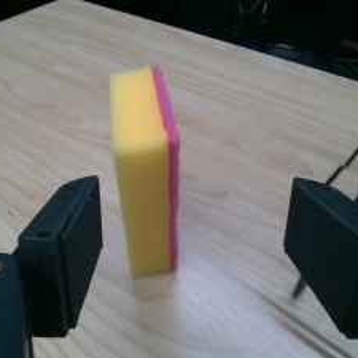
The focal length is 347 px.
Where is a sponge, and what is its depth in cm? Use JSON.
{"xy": [143, 174], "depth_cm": 15.8}
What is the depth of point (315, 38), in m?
1.503
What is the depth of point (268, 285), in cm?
21.9
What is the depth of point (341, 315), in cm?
7.9
